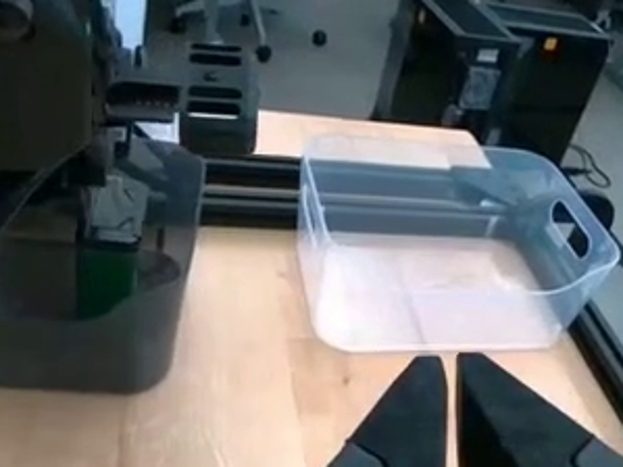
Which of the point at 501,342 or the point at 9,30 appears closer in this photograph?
the point at 9,30

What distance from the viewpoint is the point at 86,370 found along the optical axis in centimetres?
35.4

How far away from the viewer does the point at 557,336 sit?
0.443 m

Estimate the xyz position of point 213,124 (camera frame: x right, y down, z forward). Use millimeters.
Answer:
(-40, -45, 289)

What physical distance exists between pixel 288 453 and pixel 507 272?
0.245 metres

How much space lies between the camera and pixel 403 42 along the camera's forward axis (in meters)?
2.333

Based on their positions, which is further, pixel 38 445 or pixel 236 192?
pixel 236 192

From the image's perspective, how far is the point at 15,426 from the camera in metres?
0.346

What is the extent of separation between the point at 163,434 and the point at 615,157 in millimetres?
2829

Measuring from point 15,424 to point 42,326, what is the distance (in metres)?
0.058

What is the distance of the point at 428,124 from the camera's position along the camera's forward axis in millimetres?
2280

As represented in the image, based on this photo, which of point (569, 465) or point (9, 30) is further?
point (9, 30)

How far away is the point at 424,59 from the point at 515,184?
1776mm

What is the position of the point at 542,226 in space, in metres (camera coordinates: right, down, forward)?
(0.181, -0.006, 0.511)

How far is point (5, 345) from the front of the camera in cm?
33.8

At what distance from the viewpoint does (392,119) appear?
8.028 feet

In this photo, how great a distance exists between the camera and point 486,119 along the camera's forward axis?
7.305ft
